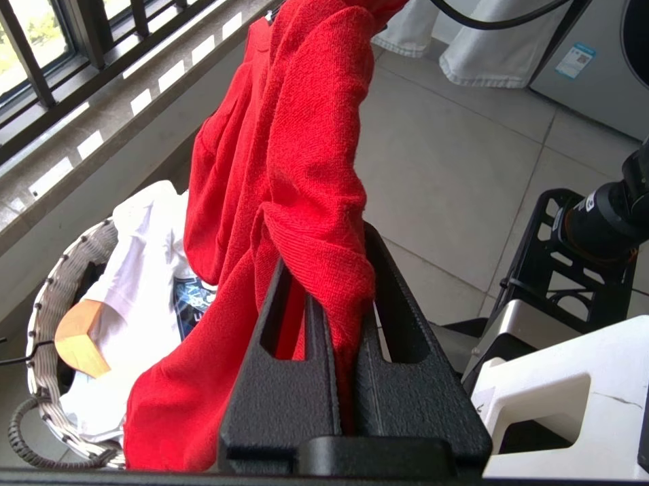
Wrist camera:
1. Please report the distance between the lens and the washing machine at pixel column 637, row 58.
about 135.6 cm
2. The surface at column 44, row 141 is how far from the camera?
about 79.4 cm
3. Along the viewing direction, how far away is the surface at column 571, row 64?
about 142.7 cm
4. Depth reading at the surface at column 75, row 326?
about 58.5 cm
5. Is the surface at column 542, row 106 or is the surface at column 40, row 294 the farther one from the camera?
the surface at column 542, row 106
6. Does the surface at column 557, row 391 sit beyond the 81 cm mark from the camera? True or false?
false
